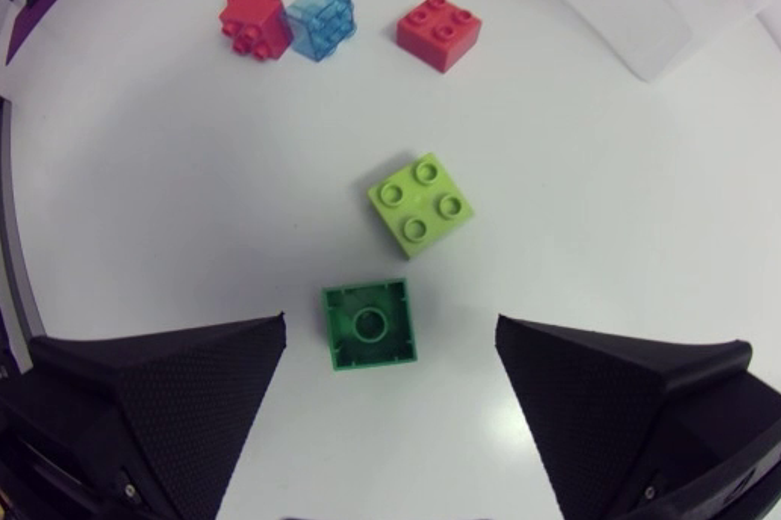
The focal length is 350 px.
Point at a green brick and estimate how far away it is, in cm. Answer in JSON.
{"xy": [420, 203], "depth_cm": 13.3}
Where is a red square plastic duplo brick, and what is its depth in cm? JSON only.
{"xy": [436, 34], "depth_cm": 14.2}
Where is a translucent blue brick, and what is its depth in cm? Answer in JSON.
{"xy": [320, 12], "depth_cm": 13.5}
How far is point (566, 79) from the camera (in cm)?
16.3
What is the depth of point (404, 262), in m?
0.15
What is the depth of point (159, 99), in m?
0.16
